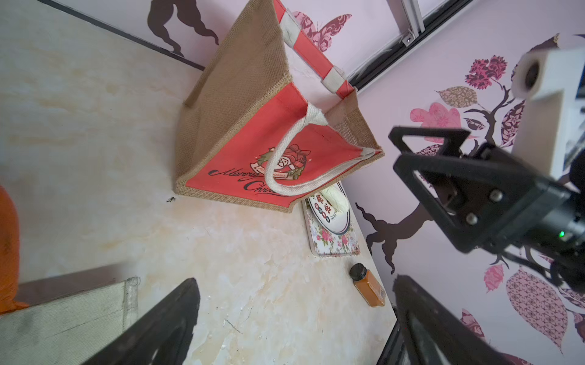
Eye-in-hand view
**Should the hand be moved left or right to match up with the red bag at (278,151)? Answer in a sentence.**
Relative to the end effector, the red bag at (278,151) falls on the left.

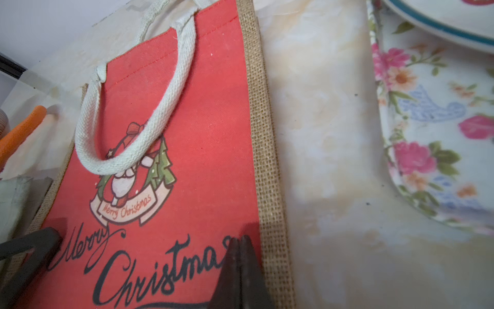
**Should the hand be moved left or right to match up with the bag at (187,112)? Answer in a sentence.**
Relative to the end effector, the bag at (187,112) falls on the left.

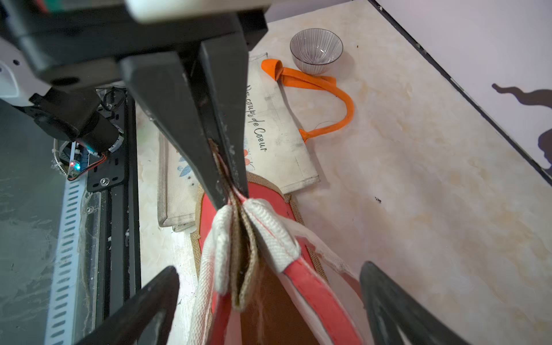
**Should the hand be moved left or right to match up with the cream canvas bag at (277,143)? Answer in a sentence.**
Relative to the end effector, the cream canvas bag at (277,143) falls on the right.

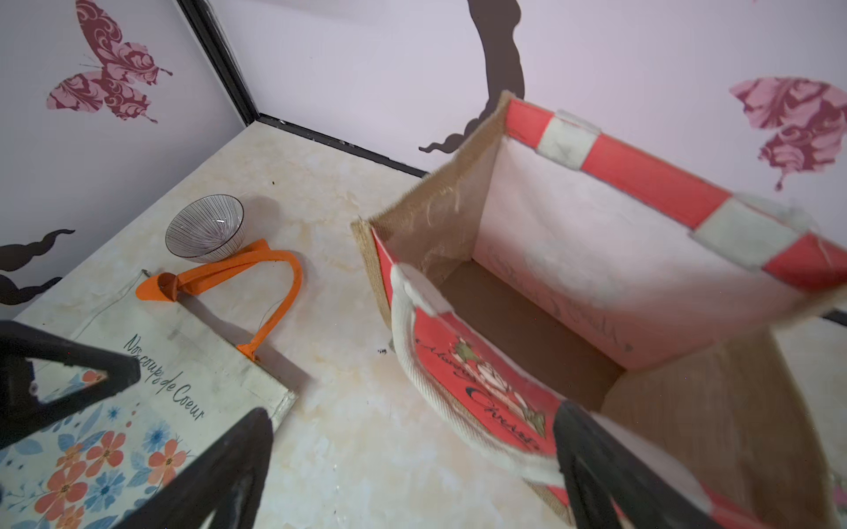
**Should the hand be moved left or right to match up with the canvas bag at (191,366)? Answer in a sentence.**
Relative to the end effector, the canvas bag at (191,366) falls on the left.

